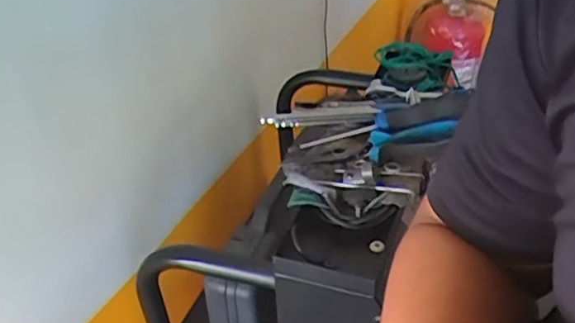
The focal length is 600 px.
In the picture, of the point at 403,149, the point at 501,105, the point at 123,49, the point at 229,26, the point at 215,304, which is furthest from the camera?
the point at 229,26

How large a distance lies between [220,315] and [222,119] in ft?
1.060

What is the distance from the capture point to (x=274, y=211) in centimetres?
70.4

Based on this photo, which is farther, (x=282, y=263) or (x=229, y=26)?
(x=229, y=26)

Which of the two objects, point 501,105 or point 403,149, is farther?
point 403,149

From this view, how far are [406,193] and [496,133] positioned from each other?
0.240m

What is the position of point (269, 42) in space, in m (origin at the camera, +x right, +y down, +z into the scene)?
(-0.028, -0.185, 0.937)

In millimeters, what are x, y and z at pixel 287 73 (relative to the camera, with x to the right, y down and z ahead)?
(-1, -155, 1064)

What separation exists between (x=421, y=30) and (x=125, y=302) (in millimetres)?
1041

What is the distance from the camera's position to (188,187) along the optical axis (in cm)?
94.5

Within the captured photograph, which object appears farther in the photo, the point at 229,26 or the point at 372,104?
the point at 229,26

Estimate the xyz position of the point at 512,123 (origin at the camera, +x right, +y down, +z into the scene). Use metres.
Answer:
(0.117, -0.020, 0.309)

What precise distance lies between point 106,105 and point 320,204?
0.713 ft

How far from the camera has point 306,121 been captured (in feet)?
2.082

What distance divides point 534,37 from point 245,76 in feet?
2.132

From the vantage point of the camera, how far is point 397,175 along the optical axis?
584 millimetres

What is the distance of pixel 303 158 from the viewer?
0.624m

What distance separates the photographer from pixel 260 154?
934 mm

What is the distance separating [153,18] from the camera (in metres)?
0.493

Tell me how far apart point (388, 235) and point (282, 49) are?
52.6cm

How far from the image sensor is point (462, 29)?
1463 millimetres

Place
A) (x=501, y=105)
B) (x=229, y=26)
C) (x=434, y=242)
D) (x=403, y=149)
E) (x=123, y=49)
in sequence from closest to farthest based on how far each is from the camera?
(x=501, y=105) → (x=434, y=242) → (x=123, y=49) → (x=403, y=149) → (x=229, y=26)

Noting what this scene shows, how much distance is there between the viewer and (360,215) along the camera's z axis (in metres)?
0.557
